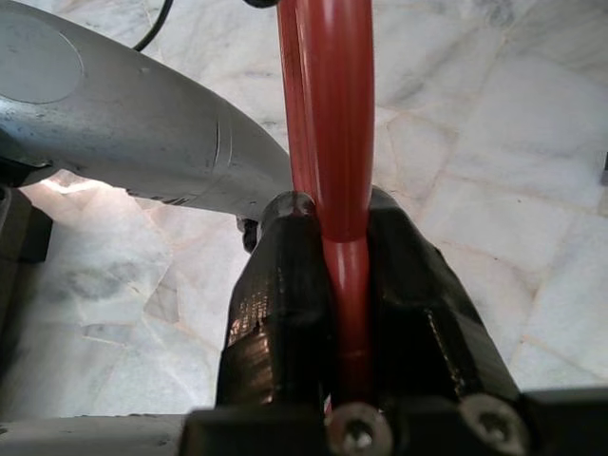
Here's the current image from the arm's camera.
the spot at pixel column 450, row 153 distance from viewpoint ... 32.9 inches
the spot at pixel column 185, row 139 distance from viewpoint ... 9.6 inches
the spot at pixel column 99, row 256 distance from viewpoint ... 38.2 inches
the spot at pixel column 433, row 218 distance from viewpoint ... 31.3 inches
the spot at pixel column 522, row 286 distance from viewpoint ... 28.1 inches
